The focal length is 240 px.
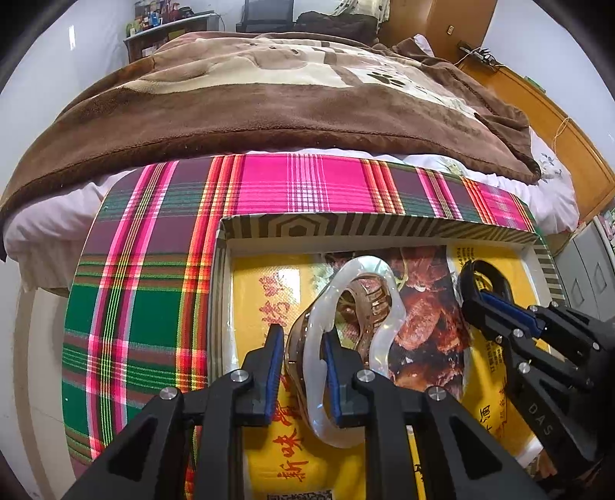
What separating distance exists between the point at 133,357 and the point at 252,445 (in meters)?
0.090

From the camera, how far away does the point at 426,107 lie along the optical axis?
48.2 centimetres

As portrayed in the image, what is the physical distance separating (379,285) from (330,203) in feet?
0.315

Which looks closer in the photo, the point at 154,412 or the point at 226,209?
the point at 154,412

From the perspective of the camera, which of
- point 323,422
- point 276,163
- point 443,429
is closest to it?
point 443,429

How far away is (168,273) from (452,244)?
0.725ft

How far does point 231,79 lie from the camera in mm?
376

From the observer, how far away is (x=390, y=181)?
0.689ft

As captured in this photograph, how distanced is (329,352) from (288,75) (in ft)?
1.979

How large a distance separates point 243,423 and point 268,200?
156 mm

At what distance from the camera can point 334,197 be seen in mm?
189

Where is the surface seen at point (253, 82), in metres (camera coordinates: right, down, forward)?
(-0.111, -0.404, 0.382)

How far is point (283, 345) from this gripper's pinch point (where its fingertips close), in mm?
30

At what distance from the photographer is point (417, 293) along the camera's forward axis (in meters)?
0.153

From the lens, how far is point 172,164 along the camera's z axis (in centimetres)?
18.9

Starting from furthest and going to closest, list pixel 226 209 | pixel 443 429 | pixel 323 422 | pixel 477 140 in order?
pixel 477 140 → pixel 226 209 → pixel 323 422 → pixel 443 429

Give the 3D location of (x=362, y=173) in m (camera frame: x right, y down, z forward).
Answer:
(0.055, -0.092, 0.209)

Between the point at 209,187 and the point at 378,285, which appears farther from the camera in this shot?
the point at 209,187

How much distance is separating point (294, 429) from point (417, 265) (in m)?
0.140

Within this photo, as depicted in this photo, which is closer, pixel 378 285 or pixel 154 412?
pixel 154 412

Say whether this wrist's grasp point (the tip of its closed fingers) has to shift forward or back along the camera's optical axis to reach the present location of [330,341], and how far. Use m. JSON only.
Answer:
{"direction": "back", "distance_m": 0.035}

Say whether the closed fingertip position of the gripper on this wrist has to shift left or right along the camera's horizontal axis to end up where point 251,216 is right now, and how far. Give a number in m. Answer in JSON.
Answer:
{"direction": "left", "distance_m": 0.029}

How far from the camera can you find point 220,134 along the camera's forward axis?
0.266 m

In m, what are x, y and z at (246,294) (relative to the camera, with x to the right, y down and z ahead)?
(-0.035, 0.016, 0.141)

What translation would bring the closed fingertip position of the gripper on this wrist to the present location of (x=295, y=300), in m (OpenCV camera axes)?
(-0.005, -0.016, 0.012)

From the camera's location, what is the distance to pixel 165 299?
0.437 ft

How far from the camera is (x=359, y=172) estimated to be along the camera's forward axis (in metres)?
0.209
